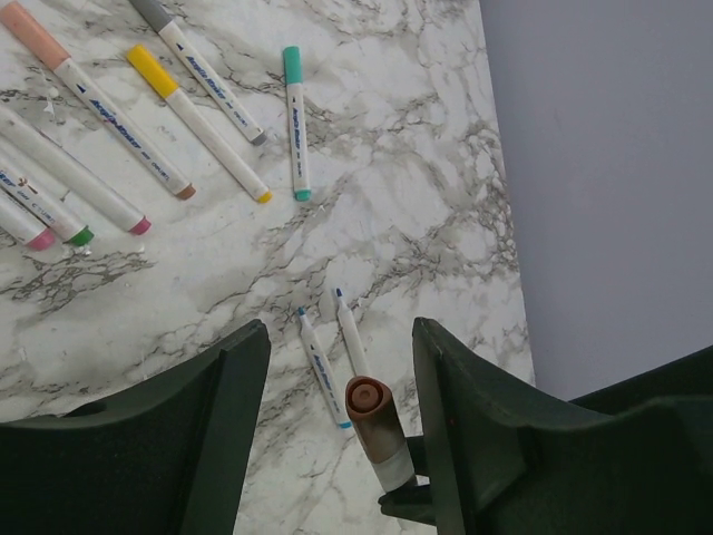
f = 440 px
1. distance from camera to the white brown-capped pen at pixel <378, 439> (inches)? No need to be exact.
5
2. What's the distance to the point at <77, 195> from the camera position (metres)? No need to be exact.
0.23
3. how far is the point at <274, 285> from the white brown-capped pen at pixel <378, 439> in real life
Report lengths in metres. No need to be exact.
0.22
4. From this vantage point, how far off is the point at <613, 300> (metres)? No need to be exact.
0.64
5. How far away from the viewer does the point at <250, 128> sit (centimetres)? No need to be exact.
31
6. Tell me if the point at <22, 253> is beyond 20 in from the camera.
no
